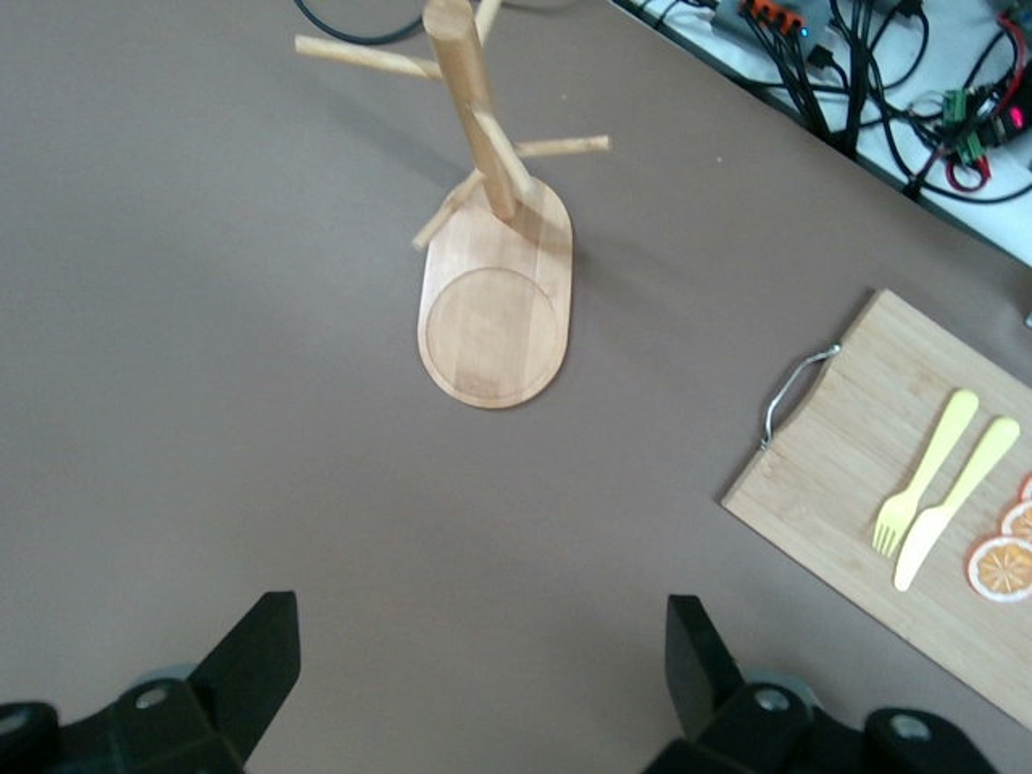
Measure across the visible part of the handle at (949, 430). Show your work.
True size ≈ 10.1 cm
Opposite edges: (918, 495), (970, 390)
Size in pixels = sqrt((970 - 918)^2 + (495 - 390)^2) = 117 px
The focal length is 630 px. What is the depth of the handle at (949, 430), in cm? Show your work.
Distance = focal length * true size / size in pixels = 630 * 10.1 / 117 = 54.4 cm
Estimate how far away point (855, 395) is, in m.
0.543
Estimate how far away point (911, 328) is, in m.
0.540
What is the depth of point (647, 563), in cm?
56.7
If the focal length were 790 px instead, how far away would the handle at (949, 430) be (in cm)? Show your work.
Distance = focal length * true size / size in pixels = 790 * 10.1 / 117 = 68.2 cm
